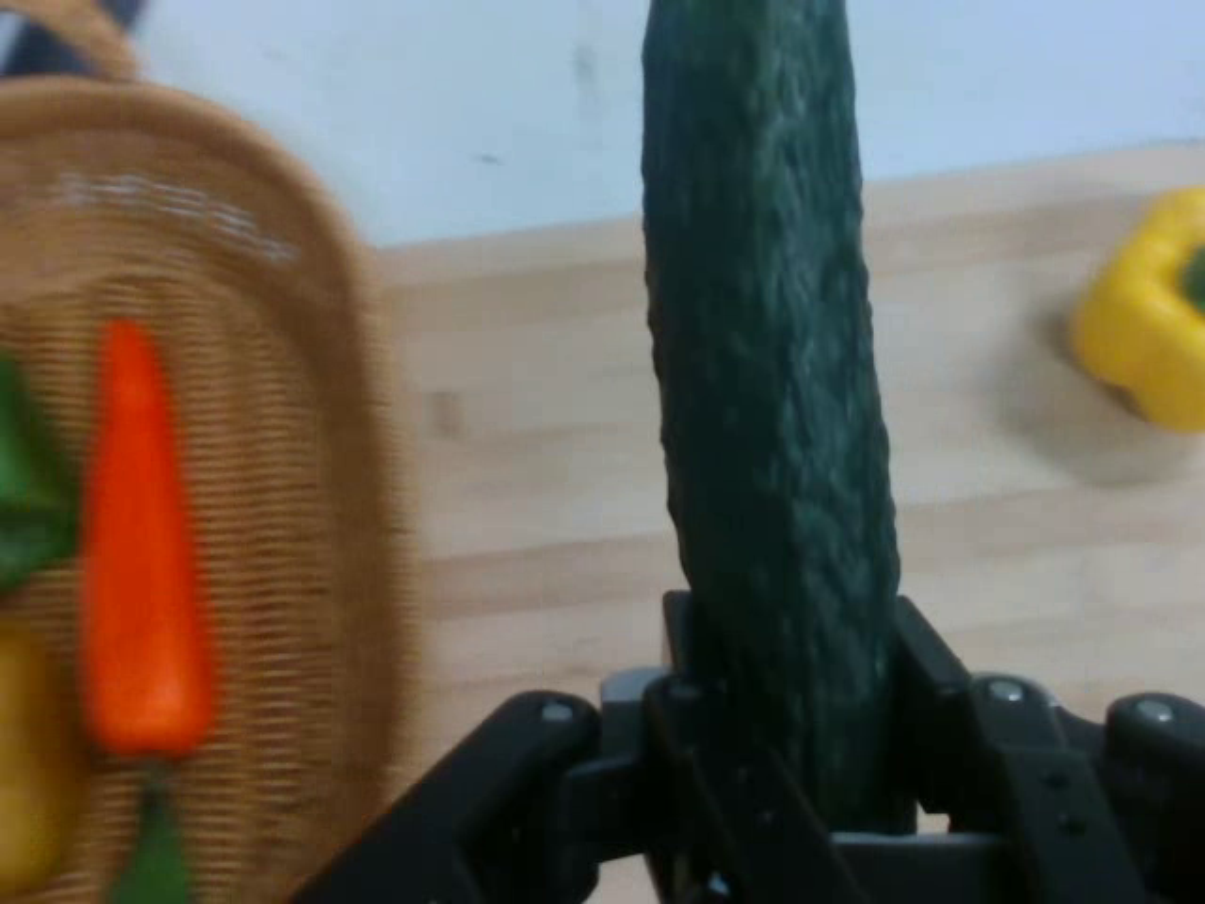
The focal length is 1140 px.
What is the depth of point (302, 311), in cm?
44.0
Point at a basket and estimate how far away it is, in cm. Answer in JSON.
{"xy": [153, 208], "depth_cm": 45.3}
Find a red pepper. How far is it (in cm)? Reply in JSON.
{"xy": [147, 658], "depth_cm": 38.8}
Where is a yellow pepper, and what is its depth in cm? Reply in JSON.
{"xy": [1140, 319], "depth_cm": 40.2}
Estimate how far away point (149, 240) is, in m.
0.459
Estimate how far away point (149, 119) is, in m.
0.424
